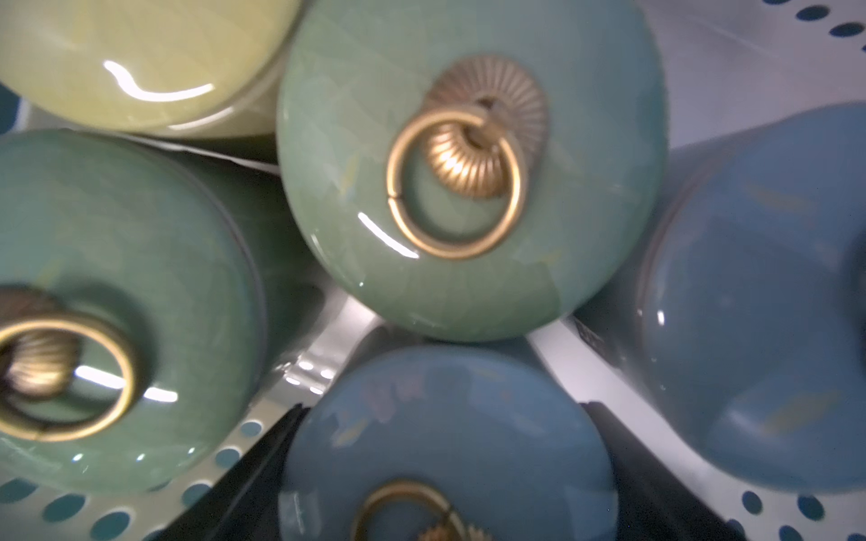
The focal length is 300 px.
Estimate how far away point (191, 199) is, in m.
0.06
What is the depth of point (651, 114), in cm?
5.6
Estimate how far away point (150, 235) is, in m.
0.06
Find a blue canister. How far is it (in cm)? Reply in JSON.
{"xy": [729, 314], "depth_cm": 6.2}
